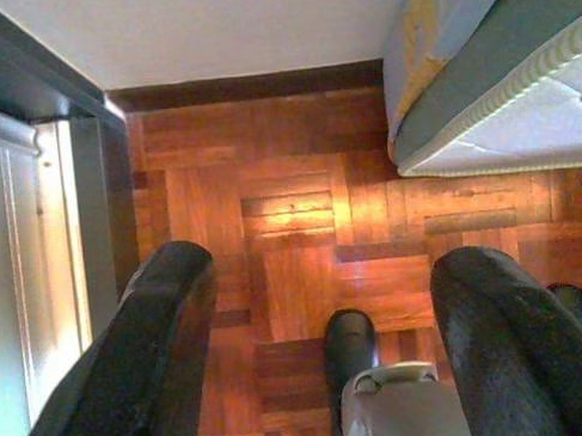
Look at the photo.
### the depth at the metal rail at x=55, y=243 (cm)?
I'd say 58.3 centimetres.

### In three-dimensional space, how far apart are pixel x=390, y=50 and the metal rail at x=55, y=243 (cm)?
Around 44.6 centimetres.

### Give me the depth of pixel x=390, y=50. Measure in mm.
Somewhere near 533 millimetres.

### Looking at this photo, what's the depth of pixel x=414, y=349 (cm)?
Approximately 65.3 centimetres.

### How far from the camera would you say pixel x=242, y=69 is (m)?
0.599 metres or so.

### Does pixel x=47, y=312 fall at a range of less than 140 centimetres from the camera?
Yes

